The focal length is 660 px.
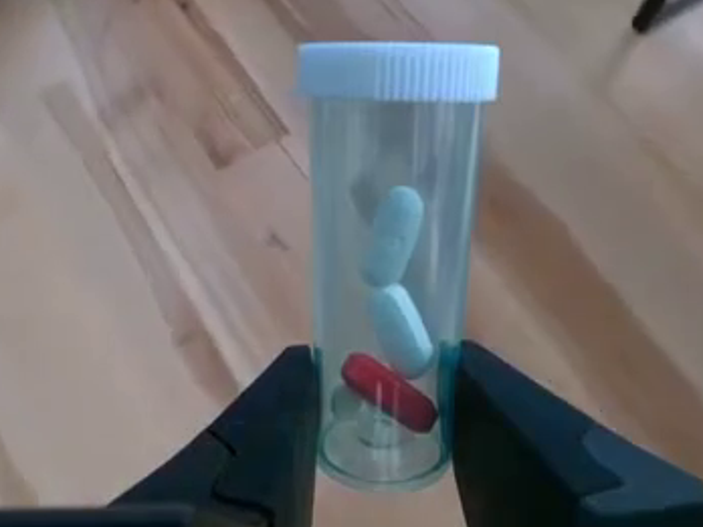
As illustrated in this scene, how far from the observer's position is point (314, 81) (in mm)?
89

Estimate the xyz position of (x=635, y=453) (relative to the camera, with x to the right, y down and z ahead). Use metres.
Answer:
(0.030, 0.020, 0.070)

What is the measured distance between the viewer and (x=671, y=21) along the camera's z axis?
38.2 centimetres

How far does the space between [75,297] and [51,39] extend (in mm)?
162

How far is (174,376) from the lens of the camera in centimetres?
29.9

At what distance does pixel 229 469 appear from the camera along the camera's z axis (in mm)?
65

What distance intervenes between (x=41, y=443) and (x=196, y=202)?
13.5cm

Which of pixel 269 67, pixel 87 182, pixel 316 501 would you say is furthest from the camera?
pixel 269 67

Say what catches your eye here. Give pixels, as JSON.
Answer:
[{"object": "clear pill bottle", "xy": [394, 259]}]

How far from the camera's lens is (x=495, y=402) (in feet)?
0.27

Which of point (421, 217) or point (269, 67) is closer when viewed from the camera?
point (421, 217)

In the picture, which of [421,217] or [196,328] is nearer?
[421,217]

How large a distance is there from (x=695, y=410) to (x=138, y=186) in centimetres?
28.9

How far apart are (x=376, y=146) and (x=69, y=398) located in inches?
10.03

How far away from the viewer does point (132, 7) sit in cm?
37.8

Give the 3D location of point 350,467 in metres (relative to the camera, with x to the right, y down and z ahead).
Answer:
(0.000, 0.031, 0.099)

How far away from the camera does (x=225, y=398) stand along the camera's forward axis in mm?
296

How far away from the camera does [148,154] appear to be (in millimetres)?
342
